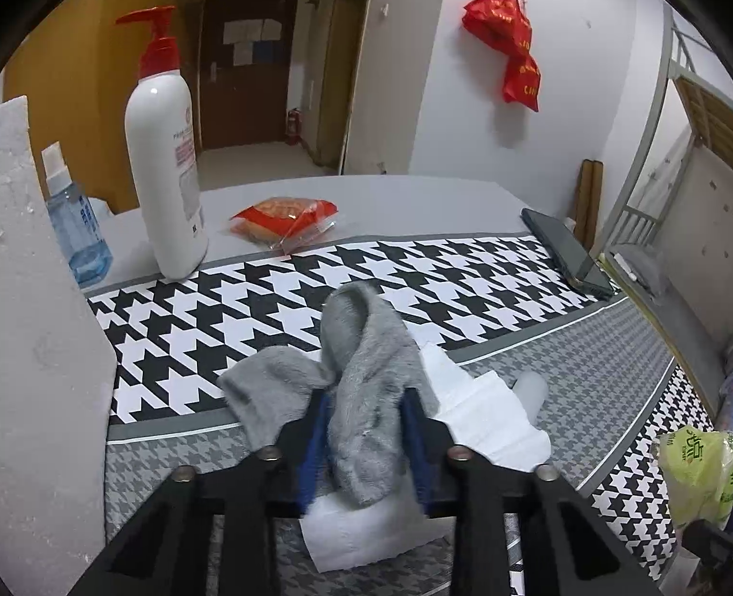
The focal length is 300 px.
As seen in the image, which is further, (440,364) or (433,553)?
(440,364)

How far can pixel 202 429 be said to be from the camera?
11.5 centimetres

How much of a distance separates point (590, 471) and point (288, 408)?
0.178m

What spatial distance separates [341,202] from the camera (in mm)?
295

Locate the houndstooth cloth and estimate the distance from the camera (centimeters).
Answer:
(266, 299), 18.3 centimeters

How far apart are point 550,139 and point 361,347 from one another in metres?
1.824

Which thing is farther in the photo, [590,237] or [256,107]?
[256,107]

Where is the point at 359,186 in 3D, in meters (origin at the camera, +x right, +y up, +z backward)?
(-0.009, 0.134, -0.336)

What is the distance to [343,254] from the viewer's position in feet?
0.748

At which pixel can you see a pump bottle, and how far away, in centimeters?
(167, 169), 13.5 centimeters

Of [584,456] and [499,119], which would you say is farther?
[499,119]

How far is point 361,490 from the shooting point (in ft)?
0.284

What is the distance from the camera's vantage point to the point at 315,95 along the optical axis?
2289 millimetres

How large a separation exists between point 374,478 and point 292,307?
0.119 meters

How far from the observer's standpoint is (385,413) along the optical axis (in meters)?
0.098

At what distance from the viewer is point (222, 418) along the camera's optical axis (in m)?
0.122

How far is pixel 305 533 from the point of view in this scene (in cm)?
7.8

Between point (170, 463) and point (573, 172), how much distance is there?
2254 mm

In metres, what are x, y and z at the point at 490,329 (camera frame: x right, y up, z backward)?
(0.085, -0.021, -0.190)
